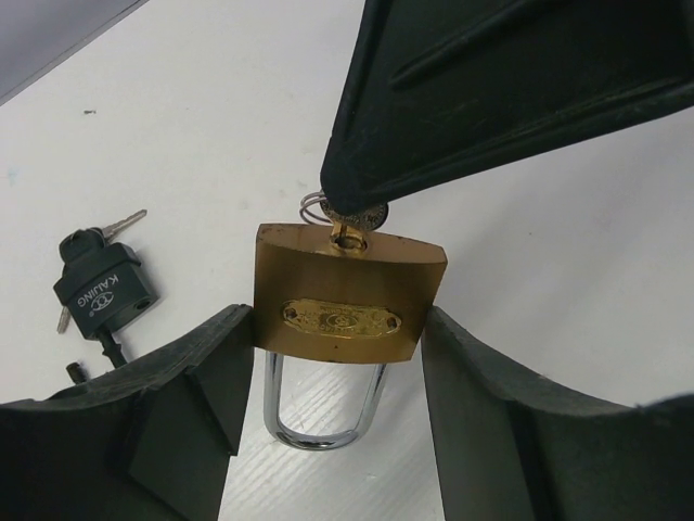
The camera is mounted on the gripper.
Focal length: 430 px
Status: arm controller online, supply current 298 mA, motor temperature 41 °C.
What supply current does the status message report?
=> 298 mA
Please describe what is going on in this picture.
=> Dark gripper fingers surround a brass padlock, which has a key in it and its silver shackle pointing toward the bottom of the photo. A black padlock marked KALJING lies to the left with its own keys. Both are seen against a plain whitish surface.
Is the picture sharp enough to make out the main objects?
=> Yes, fairly sharp, with slight softness
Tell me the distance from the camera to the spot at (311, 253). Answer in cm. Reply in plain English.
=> The photo places the spot at (311, 253) at a depth of 12.0 cm.
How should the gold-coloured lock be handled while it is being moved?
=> Grip it firmly by the sides of its body and avoid knocking or bending the key in it.
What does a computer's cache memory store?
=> Frequently or recently used data
